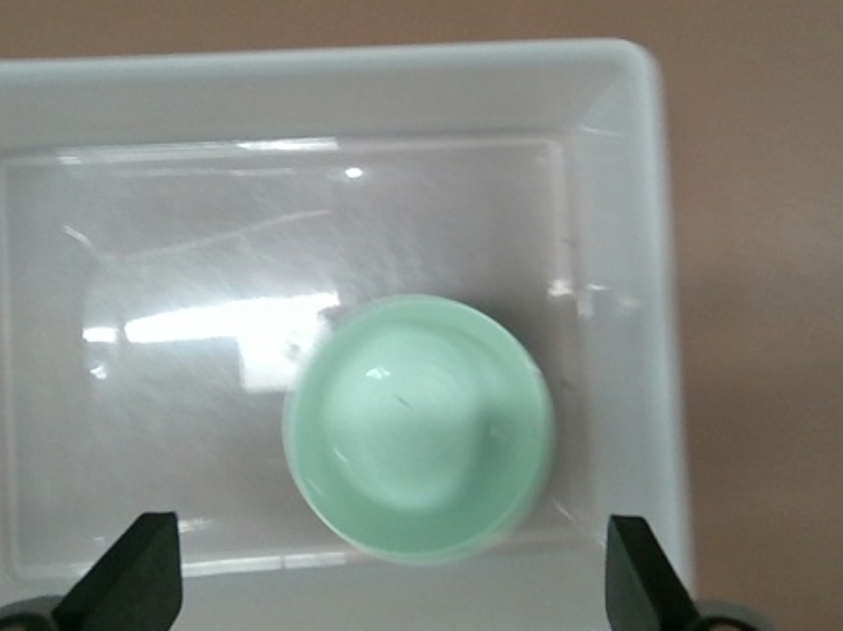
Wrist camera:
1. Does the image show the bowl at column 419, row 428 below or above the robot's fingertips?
above
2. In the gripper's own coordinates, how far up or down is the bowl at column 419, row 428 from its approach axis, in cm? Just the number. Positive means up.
-3.1
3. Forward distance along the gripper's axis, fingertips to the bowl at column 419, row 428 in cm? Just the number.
21.2
